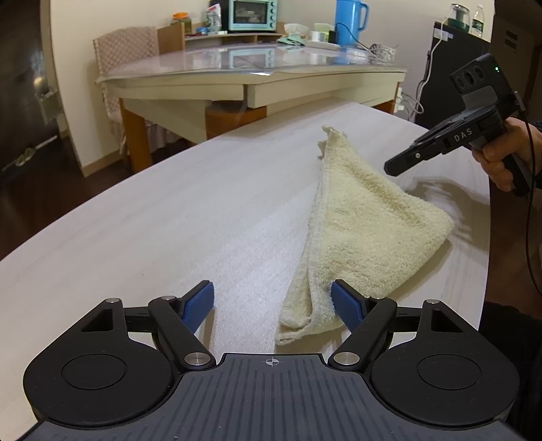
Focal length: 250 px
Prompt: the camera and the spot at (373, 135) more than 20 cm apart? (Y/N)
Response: Y

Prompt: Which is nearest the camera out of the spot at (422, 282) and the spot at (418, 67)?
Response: The spot at (422, 282), I think.

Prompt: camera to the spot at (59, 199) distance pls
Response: The camera is 126.1 cm from the spot at (59, 199).

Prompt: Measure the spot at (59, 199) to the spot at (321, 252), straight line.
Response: ~183.2 cm

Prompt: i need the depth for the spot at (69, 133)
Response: That's 122.6 cm.

